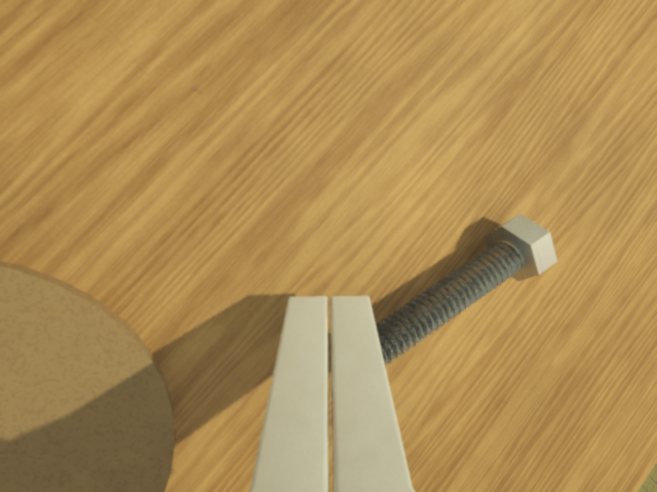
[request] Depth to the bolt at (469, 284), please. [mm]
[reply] 112 mm
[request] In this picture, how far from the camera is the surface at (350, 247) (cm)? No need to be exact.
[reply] 11 cm
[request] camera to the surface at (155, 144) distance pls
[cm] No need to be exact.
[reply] 9 cm
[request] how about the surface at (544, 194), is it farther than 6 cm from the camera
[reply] Yes
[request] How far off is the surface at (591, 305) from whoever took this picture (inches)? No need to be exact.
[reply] 6 in
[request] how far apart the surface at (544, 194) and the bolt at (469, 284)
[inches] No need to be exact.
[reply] 2 in
